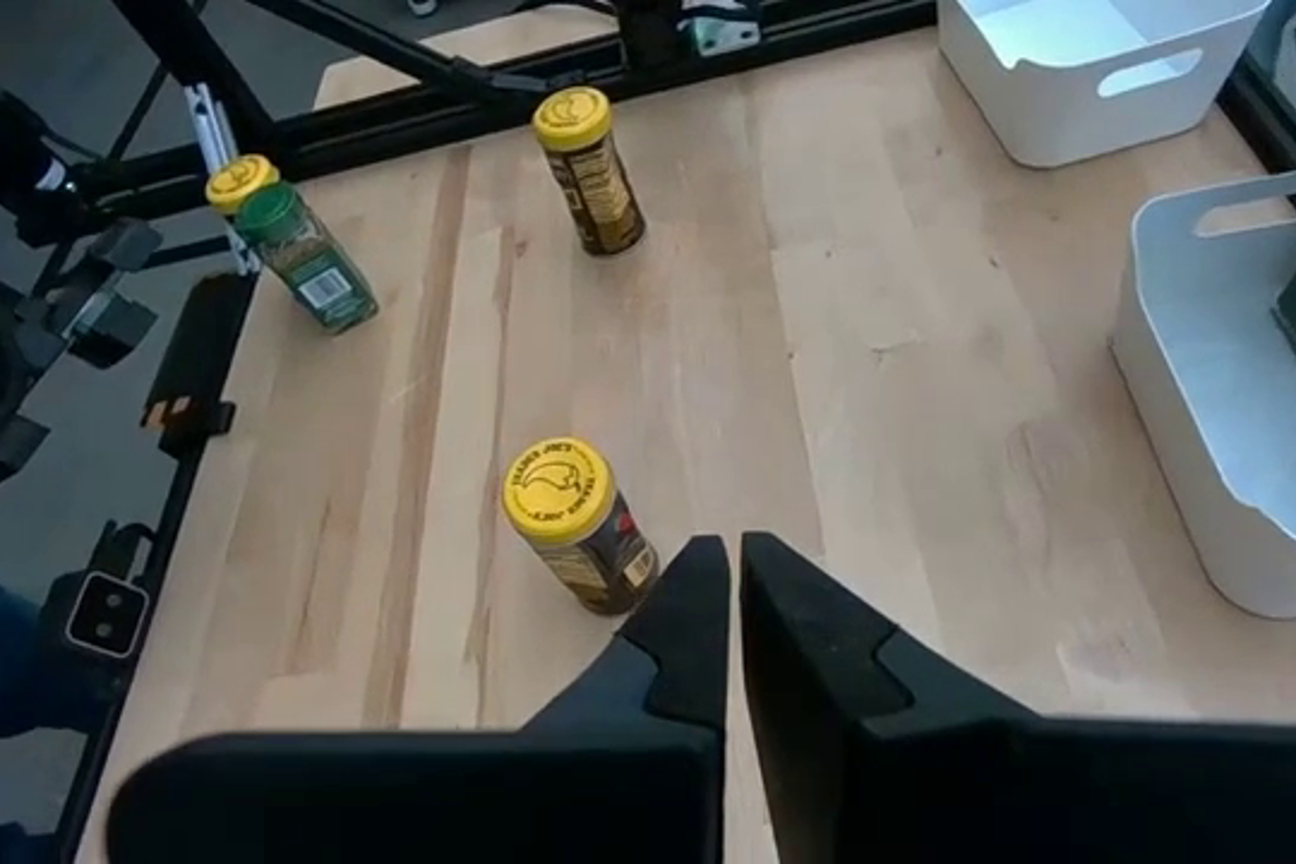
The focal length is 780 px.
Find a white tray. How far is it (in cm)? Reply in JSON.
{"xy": [1237, 406], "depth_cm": 39.1}
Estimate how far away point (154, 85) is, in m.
2.630
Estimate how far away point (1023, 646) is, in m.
0.359
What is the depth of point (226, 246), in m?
0.706
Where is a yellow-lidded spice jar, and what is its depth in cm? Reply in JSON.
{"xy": [565, 505], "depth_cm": 33.4}
